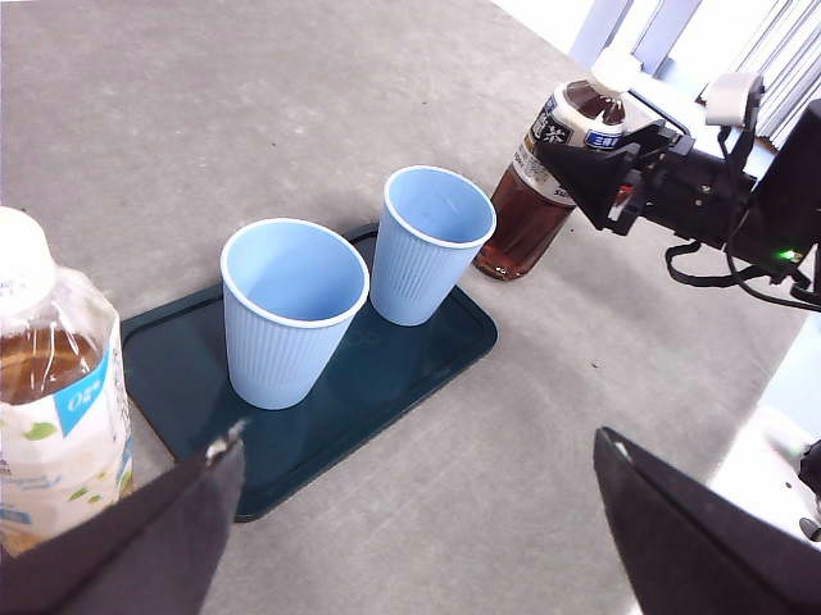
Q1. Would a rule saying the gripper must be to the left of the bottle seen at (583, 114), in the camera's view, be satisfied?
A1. yes

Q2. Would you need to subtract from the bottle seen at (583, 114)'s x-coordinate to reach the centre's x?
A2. yes

